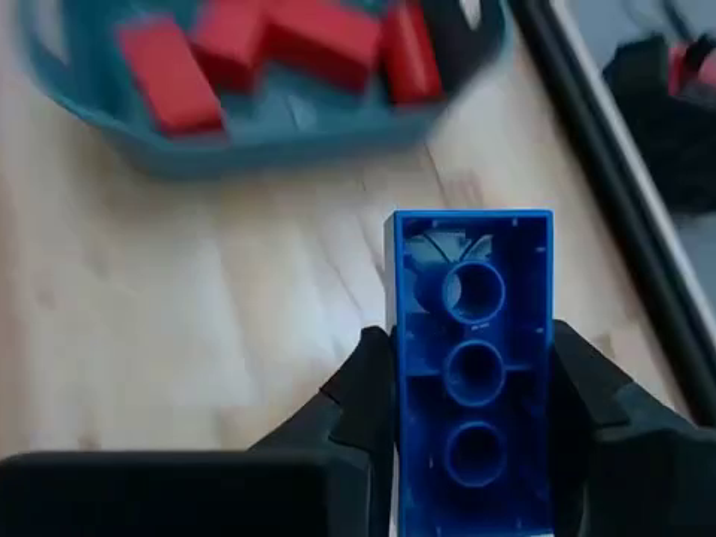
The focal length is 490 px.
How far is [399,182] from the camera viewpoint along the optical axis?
0.282 m

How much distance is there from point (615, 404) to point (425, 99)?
0.234m

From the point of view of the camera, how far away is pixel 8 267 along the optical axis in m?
0.242

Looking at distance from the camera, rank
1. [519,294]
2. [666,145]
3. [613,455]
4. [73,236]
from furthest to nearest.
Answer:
[666,145] > [73,236] > [519,294] > [613,455]

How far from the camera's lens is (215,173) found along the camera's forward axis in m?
0.258

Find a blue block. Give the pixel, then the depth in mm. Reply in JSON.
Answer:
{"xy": [470, 299], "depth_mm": 99}

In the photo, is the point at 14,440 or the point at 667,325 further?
the point at 667,325

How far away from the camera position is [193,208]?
262 millimetres

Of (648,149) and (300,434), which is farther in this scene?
(648,149)

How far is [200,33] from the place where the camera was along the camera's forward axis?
25.7 centimetres

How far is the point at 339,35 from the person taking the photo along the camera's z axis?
0.268 m

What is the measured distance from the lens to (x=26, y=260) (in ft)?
0.800

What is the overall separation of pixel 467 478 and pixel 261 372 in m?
0.167

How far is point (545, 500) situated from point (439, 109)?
0.200 metres

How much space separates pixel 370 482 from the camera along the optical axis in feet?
0.211

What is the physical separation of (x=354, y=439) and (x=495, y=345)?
0.142ft

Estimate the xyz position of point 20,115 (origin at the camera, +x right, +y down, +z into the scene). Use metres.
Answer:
(-0.176, -0.080, 0.266)

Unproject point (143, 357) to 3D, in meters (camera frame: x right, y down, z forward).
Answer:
(-0.101, 0.042, 0.237)
